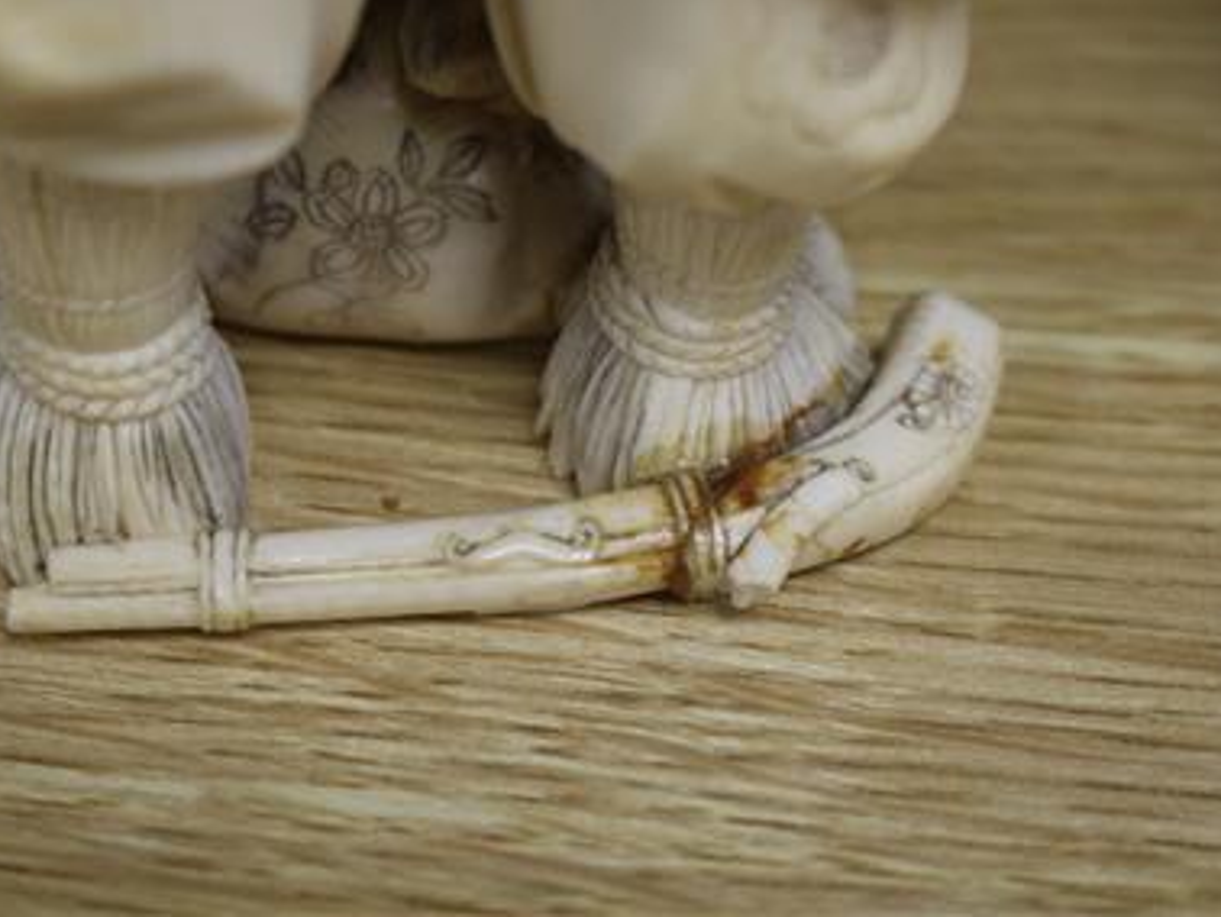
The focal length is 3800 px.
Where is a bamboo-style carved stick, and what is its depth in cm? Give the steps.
Pixel: (579, 537)
Endpoints: (8, 624), (977, 440)
Size in pixels = √((977 - 8)² + (624 - 440)²) = 986 px
True size ≈ 6.2 cm
Depth = focal length · true size / size in pixels = 3800 · 6.2 / 986 = 23.9 cm
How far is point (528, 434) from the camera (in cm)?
25.4
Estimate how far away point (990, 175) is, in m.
0.282
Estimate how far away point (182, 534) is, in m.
0.240
